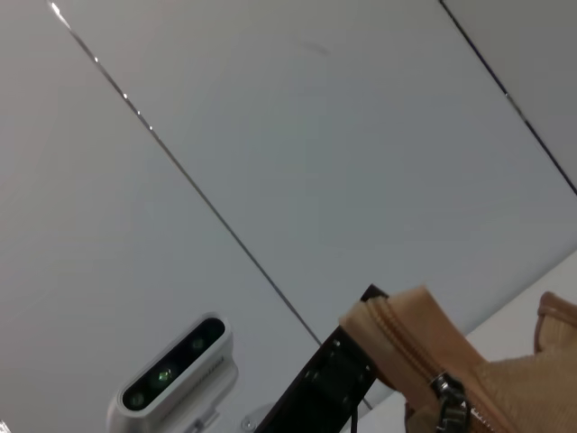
- Find the depth of the surface at <379, 198>.
- Approximately 71.1 cm.
- What's the range from the camera to the surface at <23, 98>?
- Approximately 67.3 cm.
- Is the gap between the camera and the surface at <233, 280> smaller than 200 cm? True or false?
- True.
